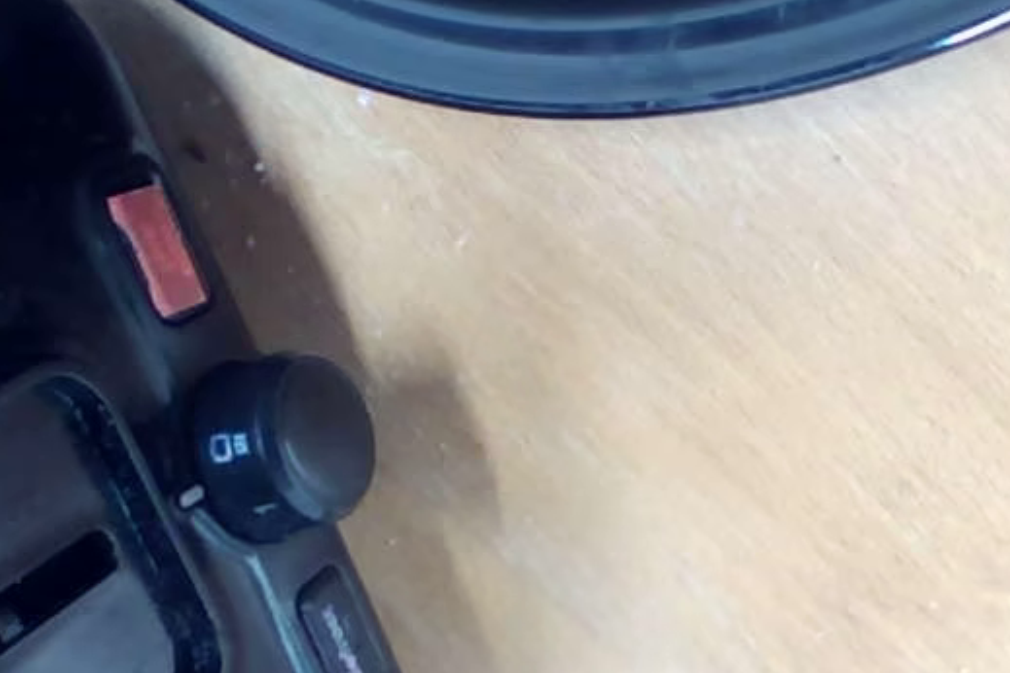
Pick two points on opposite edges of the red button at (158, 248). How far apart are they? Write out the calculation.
Physical size: about 2.7 cm
Opposite edges: (131, 189), (189, 314)
Apparent size = sqrt((189 - 131)^2 + (314 - 189)^2) = 138 px
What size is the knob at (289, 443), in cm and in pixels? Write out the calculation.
Physical size: about 3.7 cm
Opposite edges: (197, 466), (371, 423)
Apparent size = sqrt((371 - 197)^2 + (466 - 423)^2) = 179 px
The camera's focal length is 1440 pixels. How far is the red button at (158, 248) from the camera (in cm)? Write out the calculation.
Depth = focal length * physical size / apparent size = 1440 * 2.7 / 138 = 28.2 cm
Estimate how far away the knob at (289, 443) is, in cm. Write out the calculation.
Depth = focal length * physical size / apparent size = 1440 * 3.7 / 179 = 29.8 cm
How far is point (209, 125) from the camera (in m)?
0.327
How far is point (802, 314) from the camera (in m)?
0.277
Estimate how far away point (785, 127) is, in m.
0.264
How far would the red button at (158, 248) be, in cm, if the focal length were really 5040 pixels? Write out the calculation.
Depth = focal length * physical size / apparent size = 5040 * 2.7 / 138 = 98.6 cm
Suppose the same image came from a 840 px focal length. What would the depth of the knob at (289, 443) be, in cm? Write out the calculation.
Depth = focal length * physical size / apparent size = 840 * 3.7 / 179 = 17.4 cm
